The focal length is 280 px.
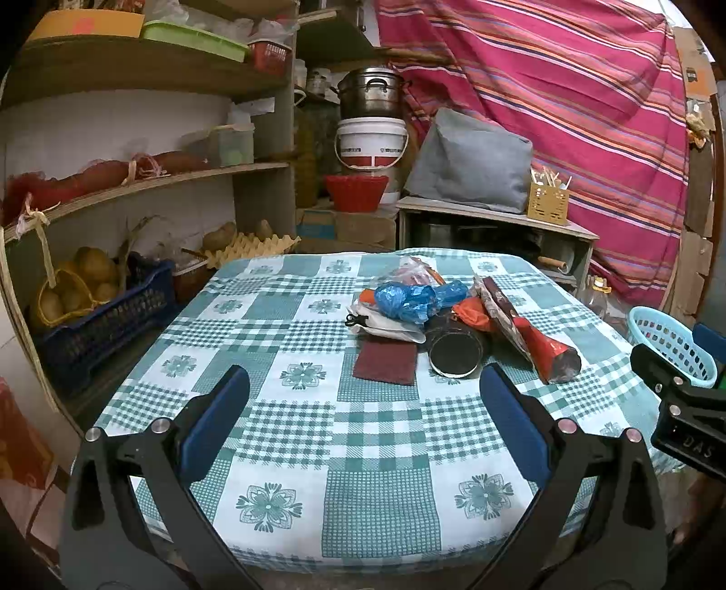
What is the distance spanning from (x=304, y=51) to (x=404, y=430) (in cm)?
138.4

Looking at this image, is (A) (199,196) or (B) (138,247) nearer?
(B) (138,247)

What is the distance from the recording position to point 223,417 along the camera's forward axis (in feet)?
0.268

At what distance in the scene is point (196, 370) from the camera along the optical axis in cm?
27.3

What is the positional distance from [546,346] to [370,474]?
0.692ft

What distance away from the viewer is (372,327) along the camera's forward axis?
0.309 meters

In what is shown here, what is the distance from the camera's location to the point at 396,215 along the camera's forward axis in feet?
3.018

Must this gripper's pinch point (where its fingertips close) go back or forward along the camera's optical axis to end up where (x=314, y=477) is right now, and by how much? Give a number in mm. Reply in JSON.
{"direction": "forward", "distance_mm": 43}

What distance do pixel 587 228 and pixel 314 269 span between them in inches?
50.48

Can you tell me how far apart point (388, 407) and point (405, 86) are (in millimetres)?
1253

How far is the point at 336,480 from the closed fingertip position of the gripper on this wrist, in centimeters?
11.7

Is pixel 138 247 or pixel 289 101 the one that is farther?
pixel 289 101

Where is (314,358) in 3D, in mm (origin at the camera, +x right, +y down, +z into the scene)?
(-54, 78, 306)

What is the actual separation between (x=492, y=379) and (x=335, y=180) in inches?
35.94

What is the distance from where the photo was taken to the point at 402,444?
0.668ft

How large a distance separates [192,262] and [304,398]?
19.93 inches

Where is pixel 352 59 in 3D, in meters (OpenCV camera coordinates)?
(-0.049, -1.130, 1.040)

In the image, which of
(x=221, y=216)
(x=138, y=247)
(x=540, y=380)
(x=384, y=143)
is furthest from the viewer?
(x=384, y=143)

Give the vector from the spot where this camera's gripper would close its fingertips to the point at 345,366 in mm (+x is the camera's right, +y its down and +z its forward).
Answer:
(-19, 49, 166)

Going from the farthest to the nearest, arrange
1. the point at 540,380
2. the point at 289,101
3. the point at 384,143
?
the point at 384,143 → the point at 289,101 → the point at 540,380

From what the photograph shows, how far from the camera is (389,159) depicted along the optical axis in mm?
1040

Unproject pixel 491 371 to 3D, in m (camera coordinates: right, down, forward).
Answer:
(0.049, 0.031, 0.096)

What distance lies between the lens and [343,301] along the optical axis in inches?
16.95

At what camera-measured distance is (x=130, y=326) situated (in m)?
0.393

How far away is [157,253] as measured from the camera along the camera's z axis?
1.865 feet

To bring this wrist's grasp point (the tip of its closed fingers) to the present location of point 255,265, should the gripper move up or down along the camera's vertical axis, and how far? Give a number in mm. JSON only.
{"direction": "up", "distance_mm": 83}

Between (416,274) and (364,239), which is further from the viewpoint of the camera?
(364,239)
